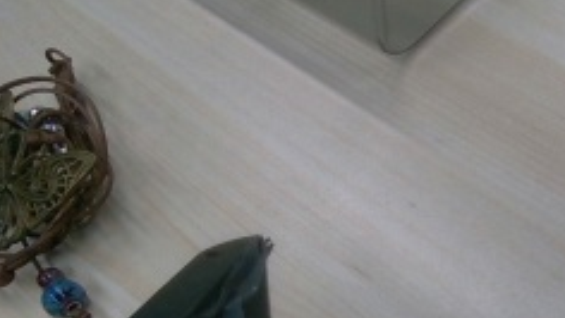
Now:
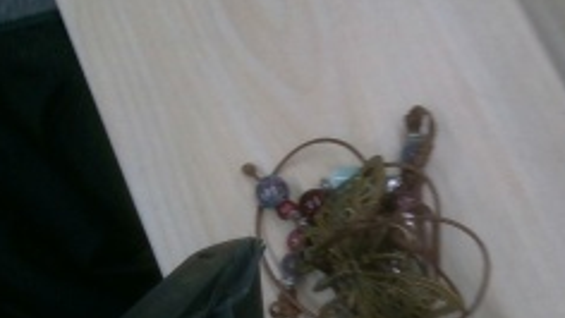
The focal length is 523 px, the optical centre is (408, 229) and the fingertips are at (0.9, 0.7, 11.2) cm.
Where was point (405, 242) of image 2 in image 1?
[40, 137]
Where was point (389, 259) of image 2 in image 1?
[31, 160]
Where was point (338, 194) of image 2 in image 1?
out of view
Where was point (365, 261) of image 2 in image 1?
[12, 174]
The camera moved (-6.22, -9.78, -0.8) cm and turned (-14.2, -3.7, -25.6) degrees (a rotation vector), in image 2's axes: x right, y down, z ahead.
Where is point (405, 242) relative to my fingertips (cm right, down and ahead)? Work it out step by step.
In image 1: (40, 137)
Lens distortion: small
With the camera's turn undone = (40, 137) rotated by (14.2, 3.7, 25.6) degrees = (158, -155)
Shift in y = -155 - 242 = -397 px
Pixels from centre = -155 - 229 = -384 px
Depth = (focal length * move down - pixels from centre * move ahead) / shift = (523 * (-9.78) - (-384) * (-0.8)) / (-397) = (-5114.94 - 307.2) / (-397) = -5422.14 / (-397) = 13.7 cm
Right of the camera = (x - centre x) * depth / focal length = (405 - 408) * 13.7 / 523 = -0.1 cm
Down from the camera = (y - centre y) * depth / focal length = (242 - 229) * 13.7 / 523 = 0.3 cm
Offset = (right, down, depth) - fingertips = (-0.1, 0.3, 13.7) - (0.9, 0.7, 11.2) = (-1.0, -0.4, 2.5) cm
Between the fingers? no
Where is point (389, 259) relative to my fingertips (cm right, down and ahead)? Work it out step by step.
In image 1: (31, 160)
Lens distortion: small
With the camera's turn undone = (31, 160) rotated by (14.2, 3.7, 25.6) degrees = (142, -133)
Shift in y = -133 - 259 = -392 px
Pixels from centre = -133 - 229 = -362 px
Depth = (focal length * move down - pixels from centre * move ahead) / shift = (523 * (-9.78) - (-362) * (-0.8)) / (-392) = (-5114.94 - 289.6) / (-392) = -5404.54 / (-392) = 13.8 cm
Right of the camera = (x - centre x) * depth / focal length = (389 - 408) * 13.8 / 523 = -0.5 cm
Down from the camera = (y - centre y) * depth / focal length = (259 - 229) * 13.8 / 523 = 0.8 cm
Offset = (right, down, depth) - fingertips = (-0.5, 0.8, 13.8) - (0.9, 0.7, 11.2) = (-1.4, 0.1, 2.6) cm
Between the fingers? no
